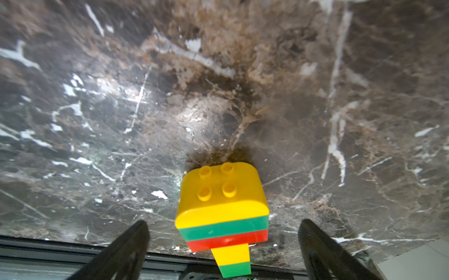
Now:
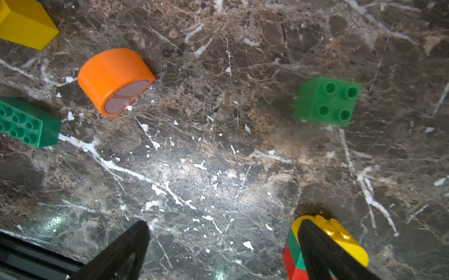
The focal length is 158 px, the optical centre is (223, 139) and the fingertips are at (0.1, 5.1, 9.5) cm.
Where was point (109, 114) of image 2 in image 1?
out of view
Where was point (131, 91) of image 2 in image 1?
out of view
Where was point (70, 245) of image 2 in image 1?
out of view
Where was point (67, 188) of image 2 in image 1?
out of view
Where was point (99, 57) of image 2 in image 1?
out of view
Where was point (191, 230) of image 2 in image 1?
[58, 177]
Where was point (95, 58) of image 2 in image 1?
out of view
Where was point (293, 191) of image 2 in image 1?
[230, 129]
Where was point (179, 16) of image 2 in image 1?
out of view
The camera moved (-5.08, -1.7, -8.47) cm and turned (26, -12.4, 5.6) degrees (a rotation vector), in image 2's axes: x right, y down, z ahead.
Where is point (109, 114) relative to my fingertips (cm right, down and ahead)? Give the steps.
Match in image 1: out of view, so can't triangulate
Estimated depth ≈ 16.6 cm
Right of the camera ≈ -12.1 cm
Down from the camera ≈ -2.4 cm
Offset = (right, down, depth) - fingertips = (-12.1, -2.4, 16.6) - (0.1, 5.1, 9.5) = (-12.2, -7.5, 7.1) cm
If I closed now, would that point be between the fingertips? no
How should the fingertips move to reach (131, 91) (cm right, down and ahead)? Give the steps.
Match in image 1: out of view, so can't triangulate
Estimated depth ≈ 15.7 cm
Right of the camera ≈ -9.3 cm
Down from the camera ≈ -4.5 cm
Offset = (right, down, depth) - fingertips = (-9.3, -4.5, 15.7) - (0.1, 5.1, 9.5) = (-9.4, -9.6, 6.2) cm
If I closed now, would that point be between the fingertips? no
